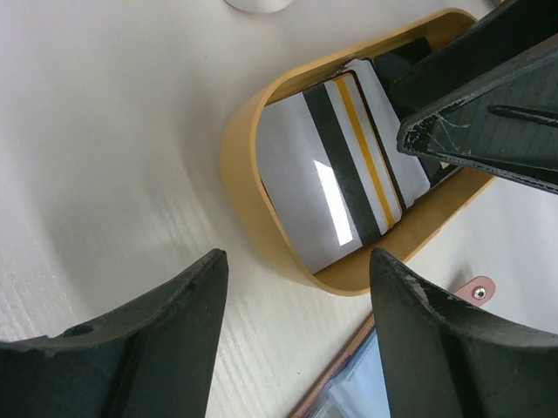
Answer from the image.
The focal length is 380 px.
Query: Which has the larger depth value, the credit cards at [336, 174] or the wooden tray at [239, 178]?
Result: the credit cards
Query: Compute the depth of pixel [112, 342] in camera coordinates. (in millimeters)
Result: 64 mm
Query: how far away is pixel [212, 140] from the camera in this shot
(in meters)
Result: 0.179 m
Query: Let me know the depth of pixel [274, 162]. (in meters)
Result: 0.178 m
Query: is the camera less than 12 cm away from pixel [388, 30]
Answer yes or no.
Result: no
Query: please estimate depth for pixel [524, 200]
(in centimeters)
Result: 31.3 cm
